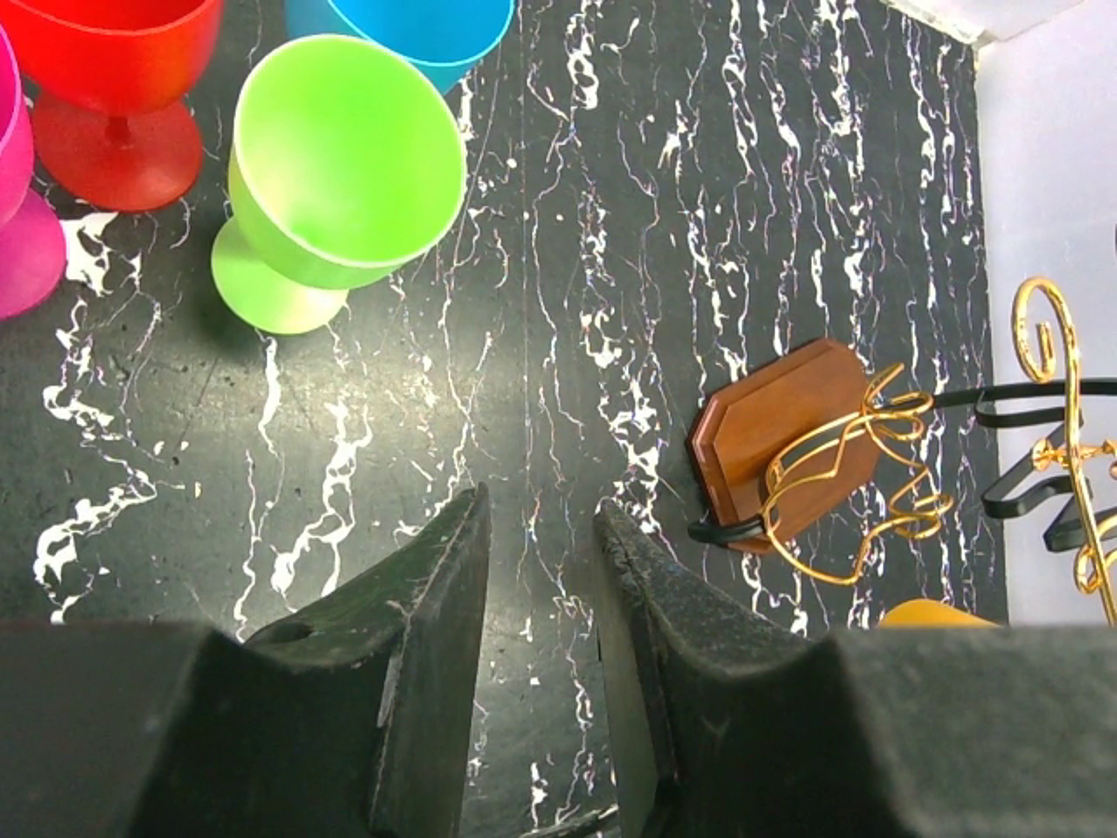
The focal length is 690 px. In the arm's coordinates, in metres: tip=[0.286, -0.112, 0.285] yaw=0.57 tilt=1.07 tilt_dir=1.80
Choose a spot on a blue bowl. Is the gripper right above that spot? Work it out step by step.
Blue bowl: pixel (444, 35)
Going straight down, the gripper lands at: (290, 496)
Offset right in the image ~ 0.033 m
Offset up in the image ~ 0.208 m
Image right, in the arm's axes = (cos(yaw), sin(yaw)) = (cos(0.57), sin(0.57)) = (0.842, 0.540)
Image up, in the arm's axes = (-sin(yaw), cos(yaw)) = (-0.540, 0.842)
Move = offset right * image right + offset up * image up = 0.033 * (0.842, 0.540) + 0.208 * (-0.540, 0.842) = (-0.085, 0.193) m
Goal = tip + move = (0.286, -0.112) + (-0.085, 0.193) = (0.201, 0.081) m
Distance to move = sqrt((-0.085)**2 + 0.193**2) = 0.211 m
Lined up (within 0.02 m)? 0.211 >= 0.02, so no
